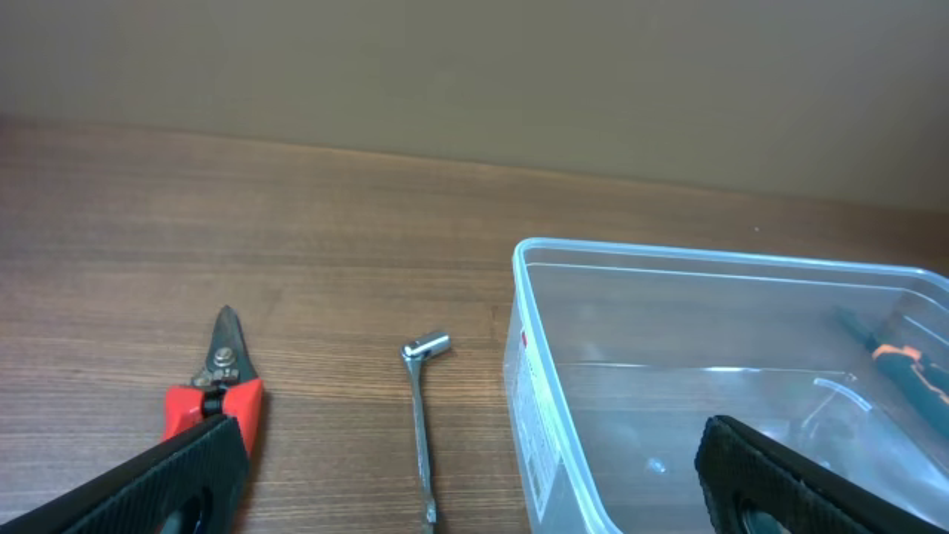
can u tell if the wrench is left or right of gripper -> Left
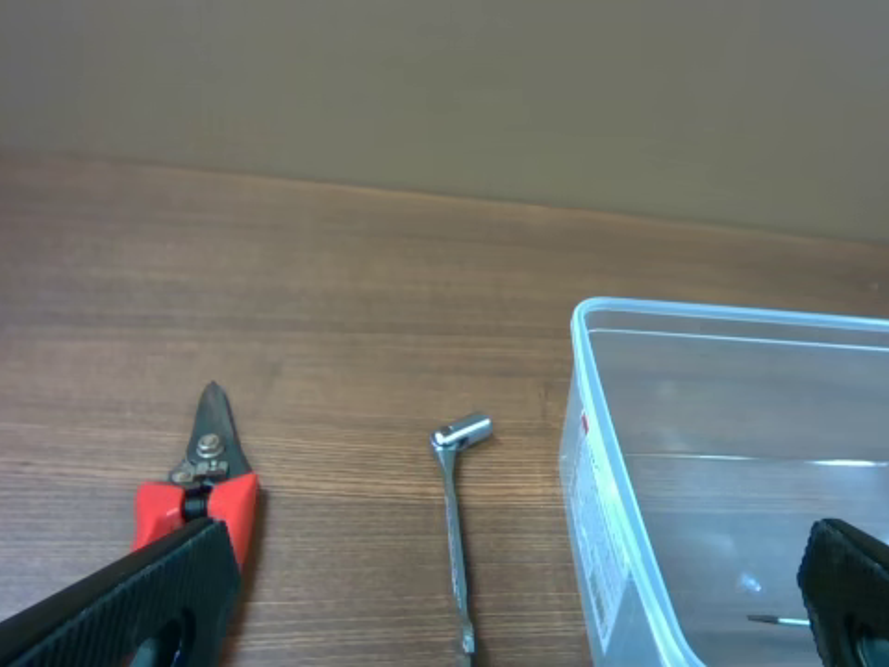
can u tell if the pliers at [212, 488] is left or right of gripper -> Left
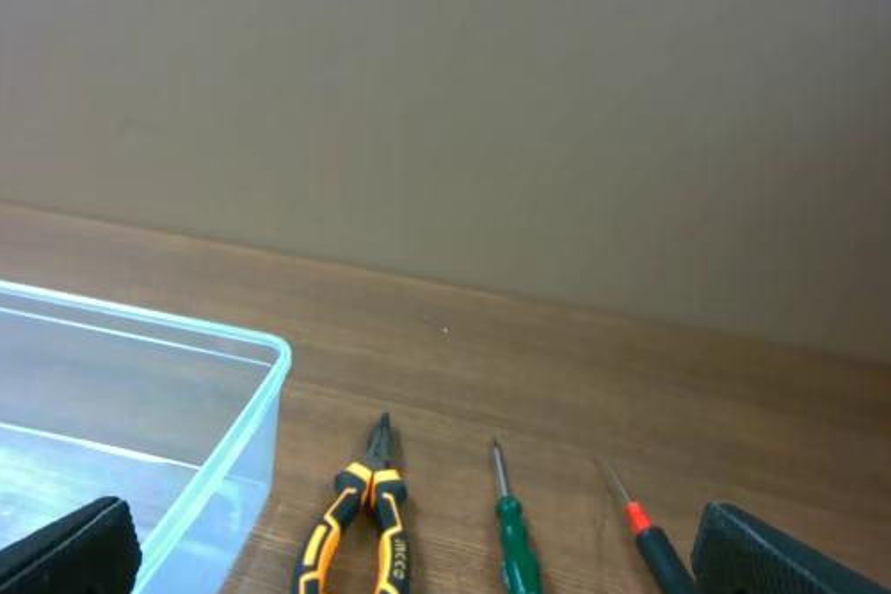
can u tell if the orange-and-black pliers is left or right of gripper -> Left
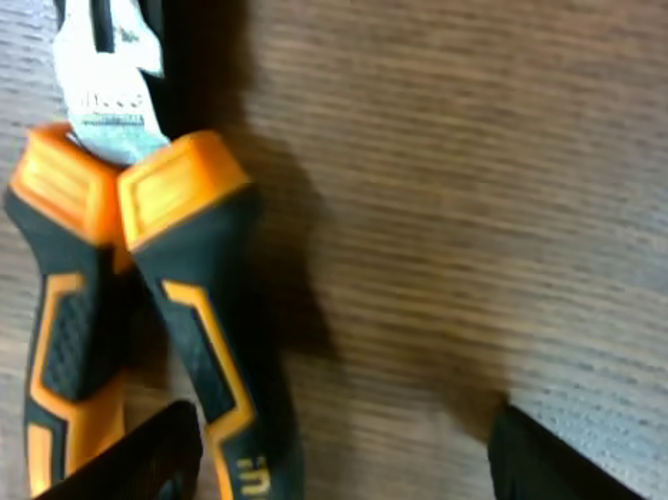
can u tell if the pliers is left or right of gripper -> Left
